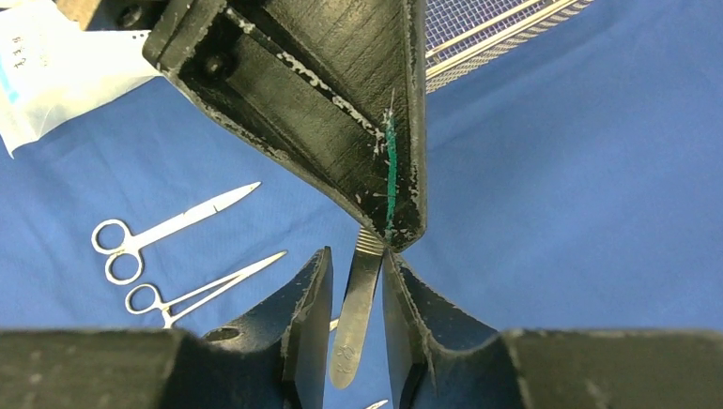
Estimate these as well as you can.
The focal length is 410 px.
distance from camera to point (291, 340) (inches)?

2.7 in or so.

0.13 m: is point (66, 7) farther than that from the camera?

Nope

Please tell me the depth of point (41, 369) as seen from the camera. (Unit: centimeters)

Estimated at 3.1 cm.

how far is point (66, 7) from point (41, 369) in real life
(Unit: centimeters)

I get 7.2 cm.

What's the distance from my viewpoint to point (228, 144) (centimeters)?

32.4 cm or so.

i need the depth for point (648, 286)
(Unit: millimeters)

The depth is 329 mm.

